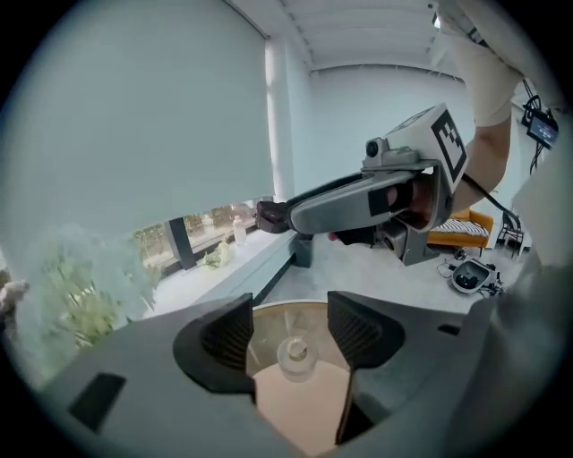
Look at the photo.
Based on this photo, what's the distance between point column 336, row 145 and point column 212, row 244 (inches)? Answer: around 59.4 in
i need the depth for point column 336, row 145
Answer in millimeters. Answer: around 1284 mm
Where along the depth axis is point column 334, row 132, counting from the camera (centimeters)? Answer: around 124.5 cm
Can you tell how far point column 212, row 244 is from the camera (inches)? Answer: around 32.6 in
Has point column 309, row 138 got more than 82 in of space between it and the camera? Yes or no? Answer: no
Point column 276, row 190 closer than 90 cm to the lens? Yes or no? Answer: no
